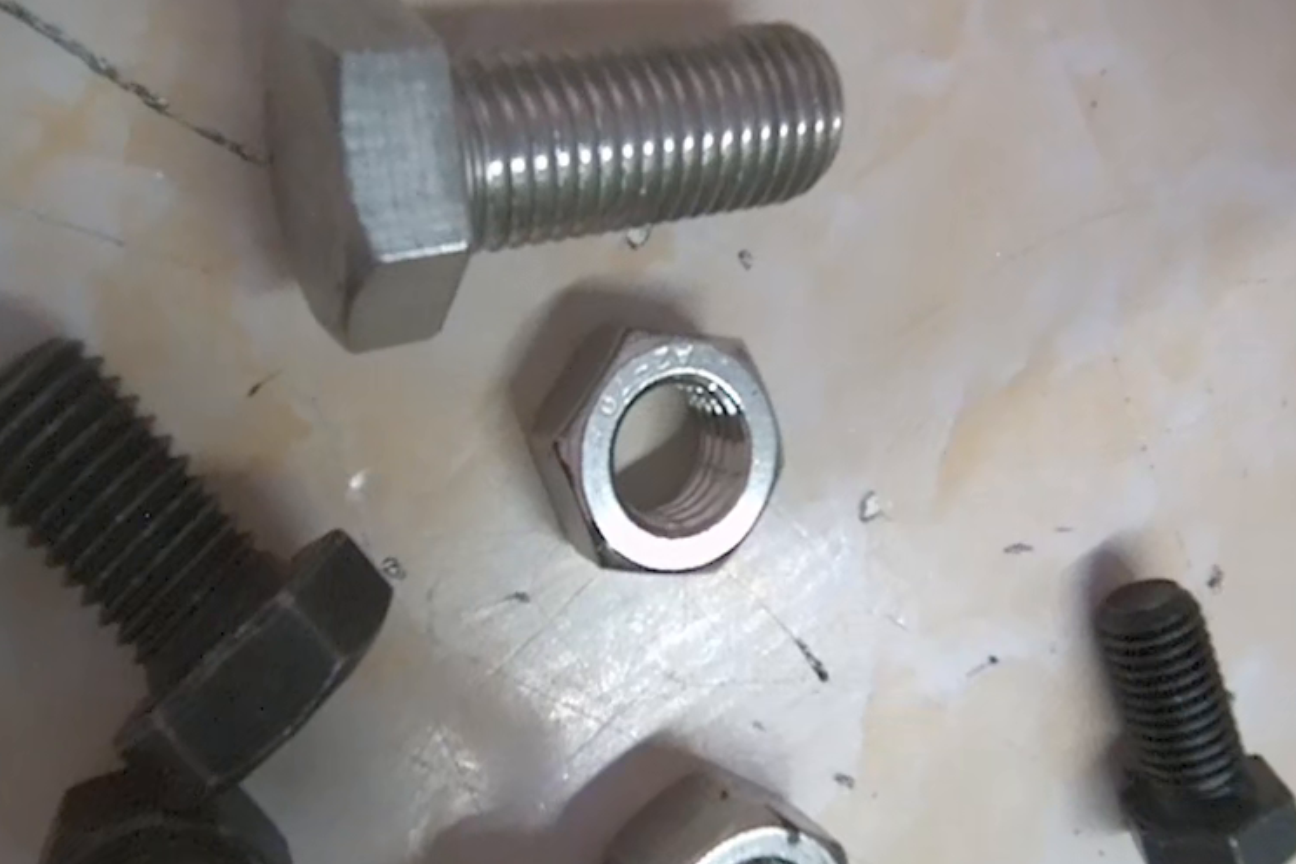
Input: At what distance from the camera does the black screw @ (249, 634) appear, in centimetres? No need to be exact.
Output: ~9 cm.
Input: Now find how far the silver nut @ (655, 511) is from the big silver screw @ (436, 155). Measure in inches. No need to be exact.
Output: ~2 in.
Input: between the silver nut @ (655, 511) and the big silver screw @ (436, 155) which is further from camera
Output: The silver nut.
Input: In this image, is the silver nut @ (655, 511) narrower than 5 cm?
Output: Yes.
